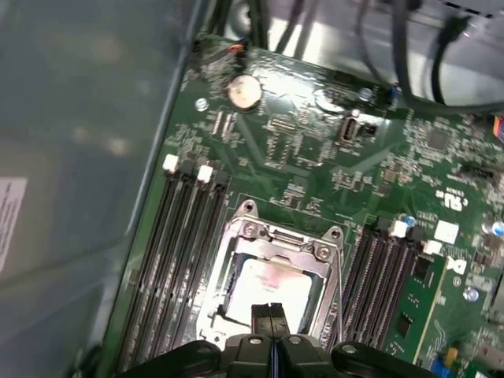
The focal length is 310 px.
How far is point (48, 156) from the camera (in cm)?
9.8
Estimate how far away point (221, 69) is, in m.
0.193
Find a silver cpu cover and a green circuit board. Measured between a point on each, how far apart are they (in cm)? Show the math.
Silver cpu cover: pixel (268, 263), depth ~ 18.7 cm
Green circuit board: pixel (310, 179), depth ~ 19.3 cm
Difference across the image ~ 5.7 cm
Depth difference = 19.3 - 18.7 = 0.6 cm
Straight-line distance = sqrt(difference across the image**2 + depth difference**2) = sqrt(5.7**2 + 0.6**2) = 5.7 cm
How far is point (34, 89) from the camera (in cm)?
8.4
